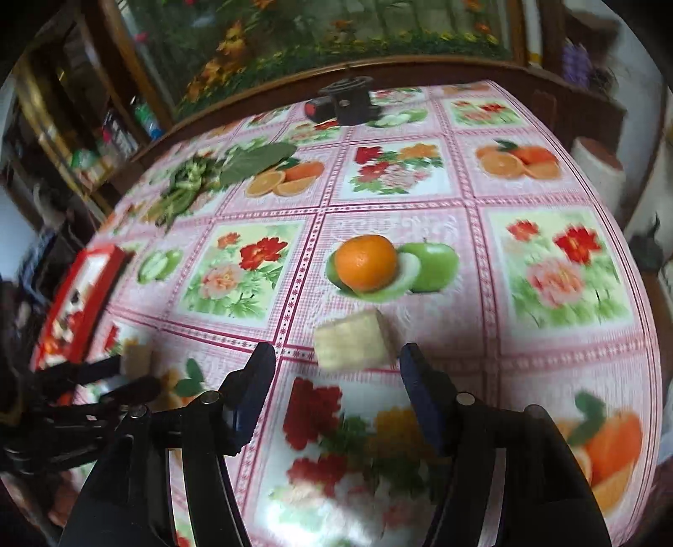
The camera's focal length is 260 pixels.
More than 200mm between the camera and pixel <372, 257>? no
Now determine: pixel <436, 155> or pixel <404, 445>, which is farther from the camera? pixel <436, 155>
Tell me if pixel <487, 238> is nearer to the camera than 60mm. no
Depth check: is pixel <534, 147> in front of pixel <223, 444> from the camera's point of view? no
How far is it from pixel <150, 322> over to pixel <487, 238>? 282mm
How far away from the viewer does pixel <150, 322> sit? 192mm
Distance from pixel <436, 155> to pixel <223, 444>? 267mm
